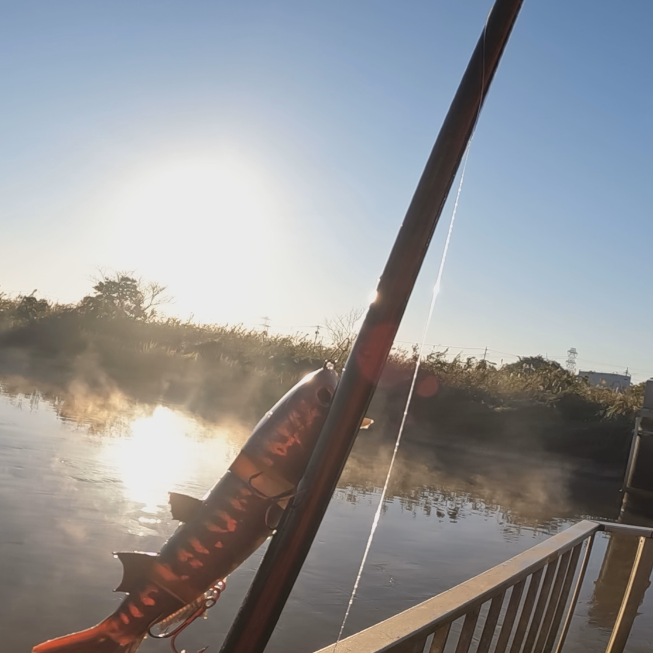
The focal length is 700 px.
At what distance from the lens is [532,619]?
2608mm

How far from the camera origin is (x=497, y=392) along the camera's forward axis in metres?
17.7

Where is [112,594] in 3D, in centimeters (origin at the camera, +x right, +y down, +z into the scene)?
(-158, 198, 510)

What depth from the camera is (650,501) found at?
11176mm

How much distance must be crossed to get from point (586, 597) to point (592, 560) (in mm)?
1693

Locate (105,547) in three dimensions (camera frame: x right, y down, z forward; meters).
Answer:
(-1.95, 1.94, 6.07)

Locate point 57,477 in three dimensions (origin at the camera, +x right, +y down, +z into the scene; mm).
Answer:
(-3118, 1744, 7974)

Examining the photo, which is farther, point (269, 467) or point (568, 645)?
point (568, 645)

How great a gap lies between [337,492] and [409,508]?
1021 millimetres

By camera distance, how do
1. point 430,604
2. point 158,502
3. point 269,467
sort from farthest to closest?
point 158,502 → point 430,604 → point 269,467

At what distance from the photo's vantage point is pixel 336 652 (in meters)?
1.35

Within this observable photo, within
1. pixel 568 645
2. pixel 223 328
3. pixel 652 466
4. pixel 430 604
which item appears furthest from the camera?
pixel 223 328

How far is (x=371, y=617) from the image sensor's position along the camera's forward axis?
220 inches

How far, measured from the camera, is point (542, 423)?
1702cm

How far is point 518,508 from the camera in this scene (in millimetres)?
10854

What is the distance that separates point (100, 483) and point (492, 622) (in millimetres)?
6905

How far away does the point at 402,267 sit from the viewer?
719 mm

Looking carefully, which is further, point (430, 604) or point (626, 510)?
point (626, 510)

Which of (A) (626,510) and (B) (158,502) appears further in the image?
(A) (626,510)

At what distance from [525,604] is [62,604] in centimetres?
357

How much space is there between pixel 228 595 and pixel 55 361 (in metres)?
17.6

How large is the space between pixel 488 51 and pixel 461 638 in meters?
1.61

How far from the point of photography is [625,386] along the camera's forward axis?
2000cm
